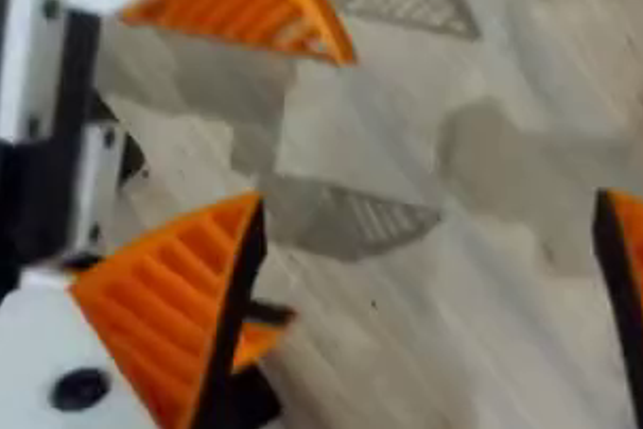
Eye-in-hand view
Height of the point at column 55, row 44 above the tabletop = 182 mm
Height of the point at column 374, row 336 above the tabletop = 0 mm
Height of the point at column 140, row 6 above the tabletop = 175 mm
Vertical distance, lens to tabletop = 398 mm
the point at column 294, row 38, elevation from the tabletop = 158 mm
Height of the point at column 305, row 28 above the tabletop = 158 mm
